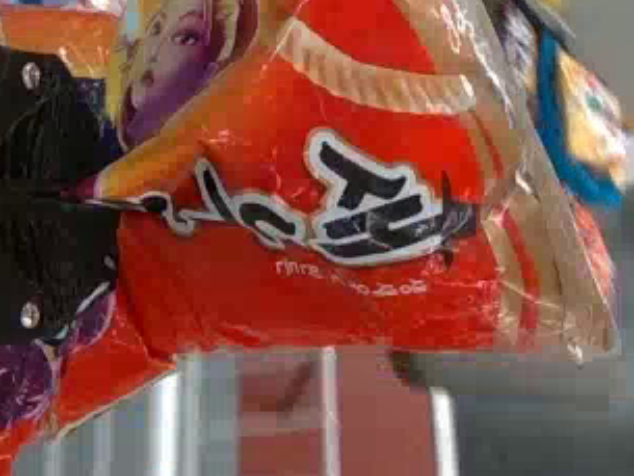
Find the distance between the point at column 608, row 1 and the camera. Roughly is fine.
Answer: approx. 158 cm
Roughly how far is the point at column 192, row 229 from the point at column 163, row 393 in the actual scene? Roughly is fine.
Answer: approx. 24 cm
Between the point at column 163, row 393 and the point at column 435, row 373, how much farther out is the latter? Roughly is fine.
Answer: approx. 56 cm
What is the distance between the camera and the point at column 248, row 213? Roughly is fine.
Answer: approx. 16 cm
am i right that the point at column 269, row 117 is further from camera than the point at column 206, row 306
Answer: no
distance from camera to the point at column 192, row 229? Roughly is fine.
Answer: approx. 17 cm
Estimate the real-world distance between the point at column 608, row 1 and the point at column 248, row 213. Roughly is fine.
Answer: approx. 161 cm
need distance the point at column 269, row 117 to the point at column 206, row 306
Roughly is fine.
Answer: approx. 5 cm
